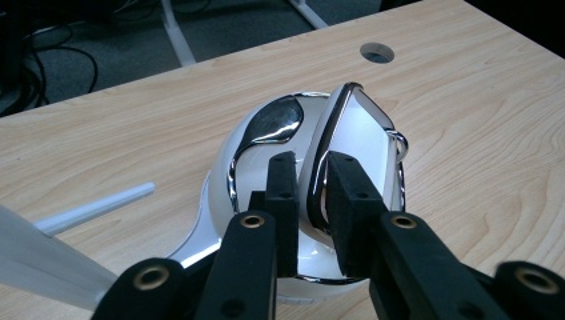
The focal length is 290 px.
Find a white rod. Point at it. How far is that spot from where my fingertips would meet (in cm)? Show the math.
Where the fingertips would meet: pixel (307, 179), depth ≈ 11.4 cm
White rod: pixel (93, 207), depth ≈ 12.3 cm
Forward = object depth − fingertip depth = 12.3 − 11.4 = 0.9 cm
Right of the fingertips ≈ -9.1 cm
Down from the fingertips ≈ 1.3 cm
Straight-line distance = √(forward² + right² + down²) = √(0.9² + (-9.1)² + 1.3²) = 9.2 cm
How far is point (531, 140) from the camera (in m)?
0.331
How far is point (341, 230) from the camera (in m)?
0.084
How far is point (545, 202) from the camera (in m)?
0.285
